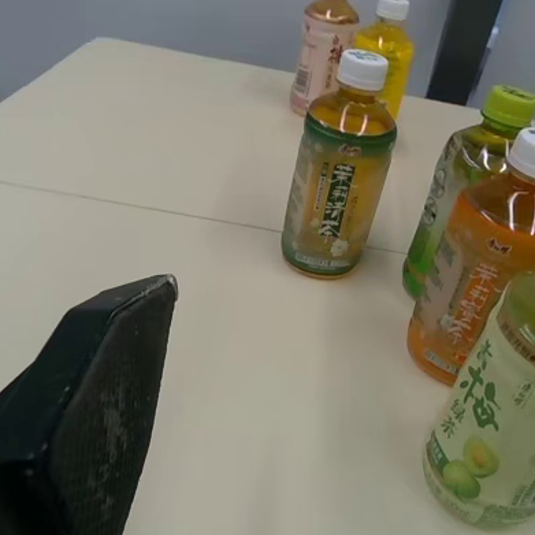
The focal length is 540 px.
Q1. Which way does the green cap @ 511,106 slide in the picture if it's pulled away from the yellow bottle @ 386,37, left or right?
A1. right

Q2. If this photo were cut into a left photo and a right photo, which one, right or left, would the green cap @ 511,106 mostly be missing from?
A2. left

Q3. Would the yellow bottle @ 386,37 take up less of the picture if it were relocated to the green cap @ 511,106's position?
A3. no

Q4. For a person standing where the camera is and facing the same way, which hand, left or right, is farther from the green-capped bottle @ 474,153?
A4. left

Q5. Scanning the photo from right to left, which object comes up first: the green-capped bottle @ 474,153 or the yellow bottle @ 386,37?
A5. the green-capped bottle

